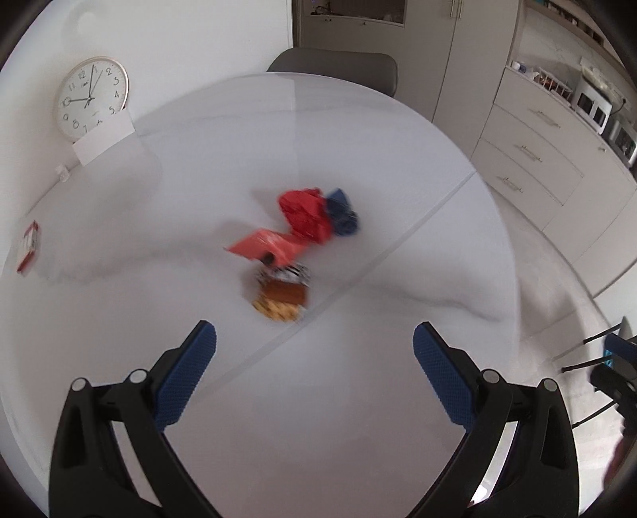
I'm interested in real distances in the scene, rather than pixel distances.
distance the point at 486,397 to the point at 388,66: 90.1 cm
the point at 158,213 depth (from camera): 36.6 cm
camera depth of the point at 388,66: 60.3 cm
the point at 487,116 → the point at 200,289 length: 185.3 cm
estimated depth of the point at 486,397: 5.3 cm
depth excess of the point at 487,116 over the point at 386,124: 62.1 cm
